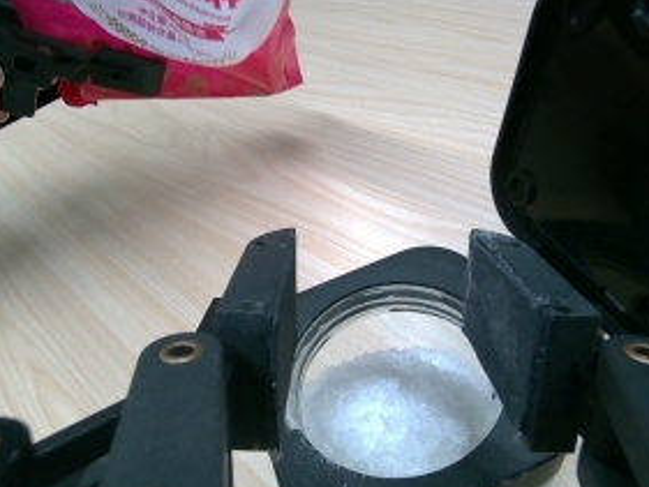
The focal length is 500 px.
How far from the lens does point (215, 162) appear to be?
0.369 meters

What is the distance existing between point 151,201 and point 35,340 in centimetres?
11.6

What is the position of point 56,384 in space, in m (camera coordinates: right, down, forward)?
(-0.133, 0.070, 0.254)

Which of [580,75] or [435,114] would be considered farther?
[435,114]

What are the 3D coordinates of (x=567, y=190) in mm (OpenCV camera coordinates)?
(62, -14, 126)

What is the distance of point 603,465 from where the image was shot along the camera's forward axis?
68 millimetres

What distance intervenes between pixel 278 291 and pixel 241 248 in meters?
0.223

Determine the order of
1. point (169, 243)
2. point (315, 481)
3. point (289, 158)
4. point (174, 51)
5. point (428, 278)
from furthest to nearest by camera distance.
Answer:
1. point (289, 158)
2. point (169, 243)
3. point (174, 51)
4. point (428, 278)
5. point (315, 481)

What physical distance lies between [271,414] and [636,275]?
3.41 inches

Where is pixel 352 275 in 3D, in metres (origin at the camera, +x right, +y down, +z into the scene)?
(0.009, 0.010, 0.156)

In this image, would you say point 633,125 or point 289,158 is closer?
point 633,125

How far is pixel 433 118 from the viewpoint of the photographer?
14.05 inches

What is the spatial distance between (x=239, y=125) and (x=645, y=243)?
33.9 centimetres

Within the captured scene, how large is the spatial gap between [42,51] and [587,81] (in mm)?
256

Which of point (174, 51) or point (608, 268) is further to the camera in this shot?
point (174, 51)

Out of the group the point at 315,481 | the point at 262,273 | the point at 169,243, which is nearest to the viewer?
the point at 262,273

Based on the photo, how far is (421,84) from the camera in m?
0.395

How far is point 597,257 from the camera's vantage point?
0.395 feet

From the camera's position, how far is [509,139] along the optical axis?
0.141m

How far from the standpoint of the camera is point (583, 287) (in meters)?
0.125

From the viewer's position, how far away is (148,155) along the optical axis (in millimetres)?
395

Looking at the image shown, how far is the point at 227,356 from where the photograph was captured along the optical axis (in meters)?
0.073

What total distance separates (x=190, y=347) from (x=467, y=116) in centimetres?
32.1
